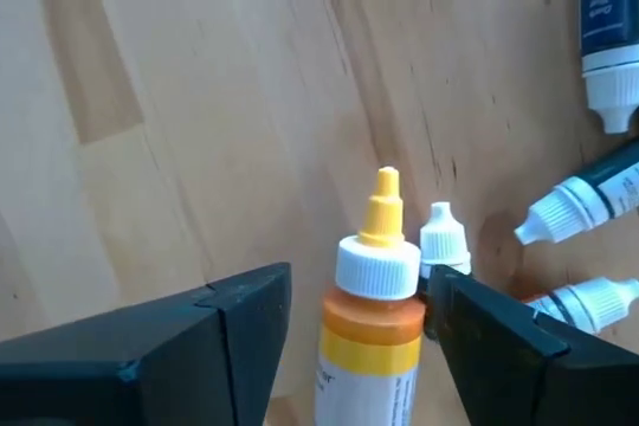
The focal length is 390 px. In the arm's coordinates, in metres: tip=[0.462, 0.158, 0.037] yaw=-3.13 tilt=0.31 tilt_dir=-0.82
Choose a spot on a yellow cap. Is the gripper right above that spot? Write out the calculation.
Yellow cap: pixel (381, 234)
Going straight down, the gripper lands at: (368, 275)
Gap right in the image ≈ 0.003 m
Gap up in the image ≈ 0.011 m
Image right, in the arm's axes = (cos(yaw), sin(yaw)) = (cos(-3.13), sin(-3.13)) = (-1.000, -0.012)
Image up, in the arm's axes = (-sin(yaw), cos(yaw)) = (0.012, -1.000)
Move = gap right × image right + gap up × image up = 0.003 × (-1.000, -0.012) + 0.011 × (0.012, -1.000) = (-0.003, -0.011) m
Goal = tip + move = (0.462, 0.158) + (-0.003, -0.011) = (0.459, 0.147) m
Length of the move = √((-0.003)² + (-0.011)²) = 0.011 m
Lined up (within 0.02 m)? 0.011 < 0.02, so yes
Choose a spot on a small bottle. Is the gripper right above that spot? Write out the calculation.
Small bottle: pixel (638, 172)
Going straight down, the gripper lands at: (368, 275)
Gap right in the image ≈ 0.078 m
Gap up in the image ≈ 0.031 m
Image right, in the arm's axes = (cos(yaw), sin(yaw)) = (cos(-3.13), sin(-3.13)) = (-1.000, -0.012)
Image up, in the arm's axes = (-sin(yaw), cos(yaw)) = (0.012, -1.000)
Move = gap right × image right + gap up × image up = 0.078 × (-1.000, -0.012) + 0.031 × (0.012, -1.000) = (-0.078, -0.032) m
Goal = tip + move = (0.462, 0.158) + (-0.078, -0.032) = (0.384, 0.126) m
Length of the move = √((-0.078)² + (-0.032)²) = 0.084 m
Lined up (within 0.02 m)? 0.084 ≥ 0.02, so no
